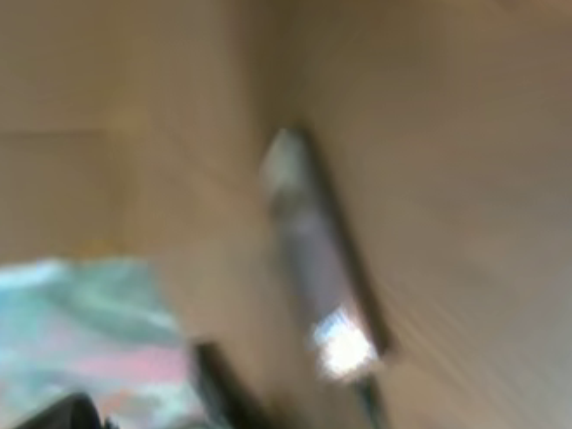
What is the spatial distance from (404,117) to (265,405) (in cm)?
33.7

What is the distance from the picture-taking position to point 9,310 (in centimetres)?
95.7

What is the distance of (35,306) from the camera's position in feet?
3.190

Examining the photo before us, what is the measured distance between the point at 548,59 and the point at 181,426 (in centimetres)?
117.5

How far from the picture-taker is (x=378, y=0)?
0.290m

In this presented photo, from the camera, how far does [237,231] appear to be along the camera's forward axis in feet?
1.717

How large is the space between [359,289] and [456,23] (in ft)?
0.560

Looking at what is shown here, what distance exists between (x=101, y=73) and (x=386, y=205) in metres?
0.657

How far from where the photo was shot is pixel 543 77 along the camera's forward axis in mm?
204

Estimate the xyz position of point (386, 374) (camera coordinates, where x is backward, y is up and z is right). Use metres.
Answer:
(-0.331, -0.095, 0.061)

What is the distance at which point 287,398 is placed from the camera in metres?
0.473

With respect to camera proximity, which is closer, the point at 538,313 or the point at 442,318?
the point at 538,313

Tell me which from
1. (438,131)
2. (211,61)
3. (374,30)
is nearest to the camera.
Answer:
(438,131)

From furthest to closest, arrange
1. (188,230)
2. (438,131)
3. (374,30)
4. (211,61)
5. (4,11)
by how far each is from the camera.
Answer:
(4,11) → (188,230) → (211,61) → (374,30) → (438,131)

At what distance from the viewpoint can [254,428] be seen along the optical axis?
0.520 m

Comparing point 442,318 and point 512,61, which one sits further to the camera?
point 442,318

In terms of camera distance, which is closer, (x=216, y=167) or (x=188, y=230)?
(x=216, y=167)

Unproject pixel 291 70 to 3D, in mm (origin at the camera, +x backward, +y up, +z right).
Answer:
(-387, 98, 5)

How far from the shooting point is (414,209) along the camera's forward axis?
0.286 metres

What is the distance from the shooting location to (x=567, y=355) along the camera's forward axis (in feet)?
0.690

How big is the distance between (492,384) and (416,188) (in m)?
0.102

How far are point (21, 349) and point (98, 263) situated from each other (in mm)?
186

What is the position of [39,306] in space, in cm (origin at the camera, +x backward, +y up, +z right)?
(-97.5, -14.9, -39.4)
